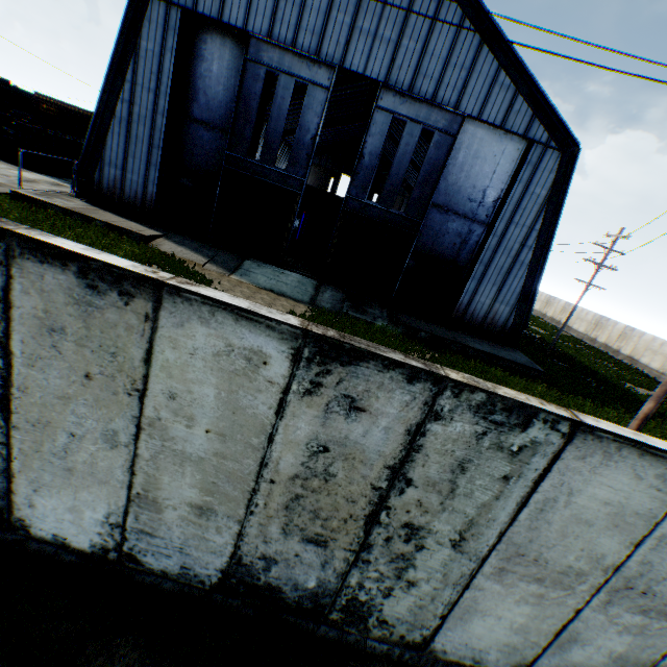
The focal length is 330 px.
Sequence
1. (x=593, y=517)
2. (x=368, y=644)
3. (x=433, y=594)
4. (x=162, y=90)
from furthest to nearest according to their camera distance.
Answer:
(x=162, y=90) → (x=368, y=644) → (x=433, y=594) → (x=593, y=517)

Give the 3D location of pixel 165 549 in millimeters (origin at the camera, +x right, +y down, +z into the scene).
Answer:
(-1849, 2376, 3664)

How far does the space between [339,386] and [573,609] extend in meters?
3.62

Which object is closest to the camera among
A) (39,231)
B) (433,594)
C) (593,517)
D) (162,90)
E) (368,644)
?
(39,231)

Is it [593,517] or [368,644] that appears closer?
[593,517]

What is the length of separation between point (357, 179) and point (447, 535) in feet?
59.8

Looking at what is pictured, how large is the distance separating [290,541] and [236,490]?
0.83m

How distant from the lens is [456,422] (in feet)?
9.59

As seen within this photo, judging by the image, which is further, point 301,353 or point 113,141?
point 113,141

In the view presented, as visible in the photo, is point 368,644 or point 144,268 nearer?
point 144,268

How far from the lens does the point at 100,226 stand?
16422 mm

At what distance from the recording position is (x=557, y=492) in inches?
122

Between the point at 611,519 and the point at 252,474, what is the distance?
344cm

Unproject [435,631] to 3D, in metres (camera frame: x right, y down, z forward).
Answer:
(1.16, 3.41, 3.82)

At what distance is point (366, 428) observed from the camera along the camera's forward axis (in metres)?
3.00

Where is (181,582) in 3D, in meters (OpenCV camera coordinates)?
(-1.74, 2.85, 3.82)

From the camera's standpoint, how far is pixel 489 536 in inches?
131

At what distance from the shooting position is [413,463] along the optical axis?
3.09m

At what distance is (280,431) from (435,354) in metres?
13.7

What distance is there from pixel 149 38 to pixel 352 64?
10.4 m

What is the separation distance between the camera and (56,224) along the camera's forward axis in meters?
15.2

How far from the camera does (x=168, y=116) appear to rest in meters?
17.8

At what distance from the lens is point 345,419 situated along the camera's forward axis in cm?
298
